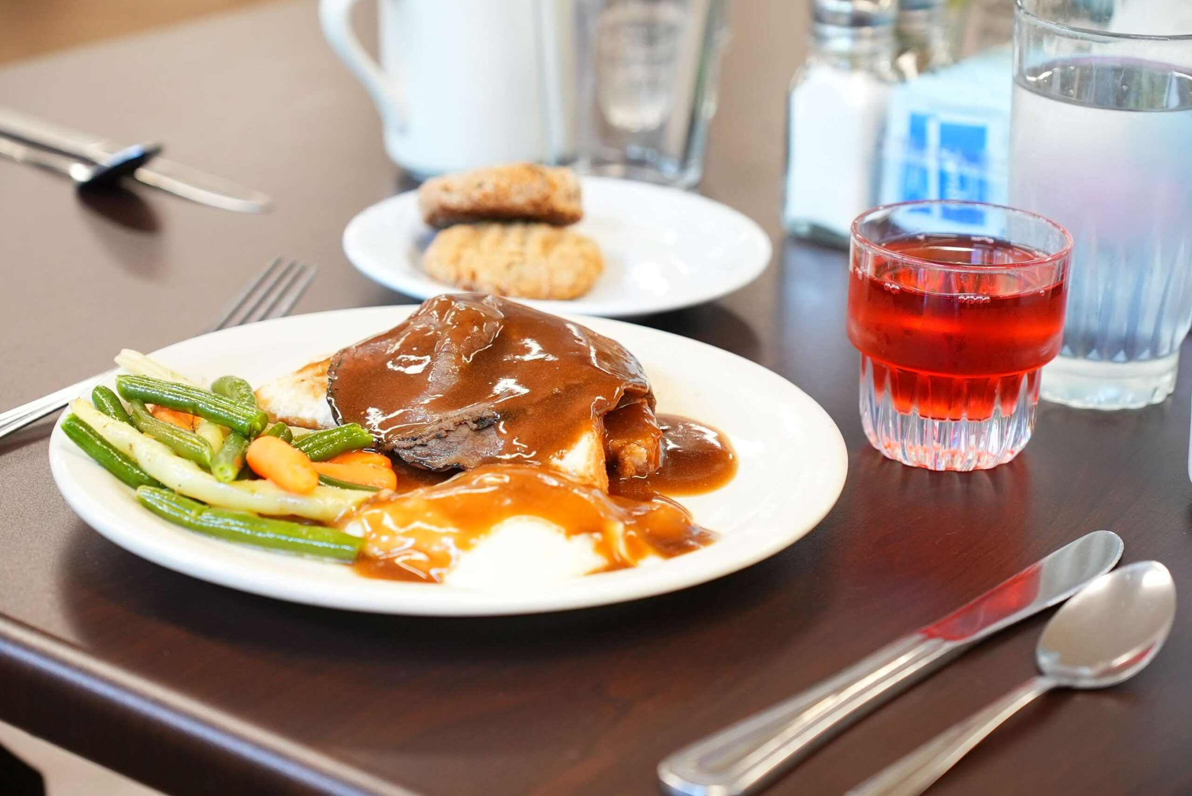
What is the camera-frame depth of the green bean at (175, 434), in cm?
77.1
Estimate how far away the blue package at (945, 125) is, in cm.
96.5
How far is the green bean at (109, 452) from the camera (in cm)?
75.7
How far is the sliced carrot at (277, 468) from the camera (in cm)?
75.3
